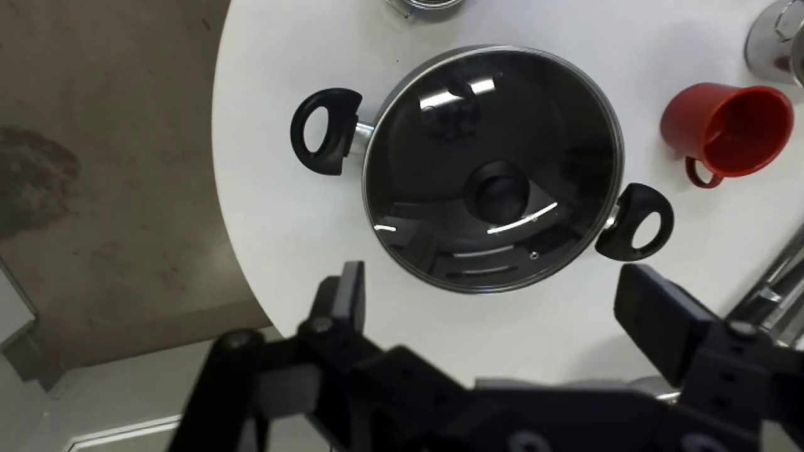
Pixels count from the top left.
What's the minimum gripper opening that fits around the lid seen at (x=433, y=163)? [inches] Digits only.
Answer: 9.6
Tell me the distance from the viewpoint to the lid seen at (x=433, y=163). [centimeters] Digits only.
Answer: 51.0
